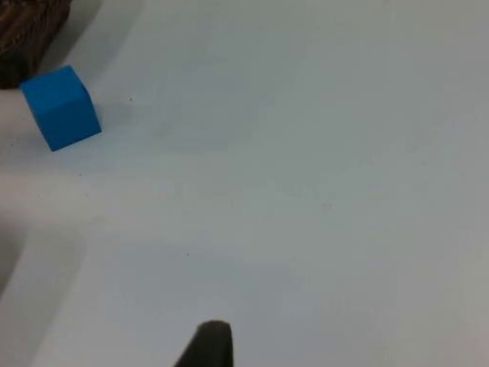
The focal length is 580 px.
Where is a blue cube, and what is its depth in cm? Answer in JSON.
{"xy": [59, 99], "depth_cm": 52.3}
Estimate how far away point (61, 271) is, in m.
0.462
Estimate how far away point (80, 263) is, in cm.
46.6
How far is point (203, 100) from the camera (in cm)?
58.7
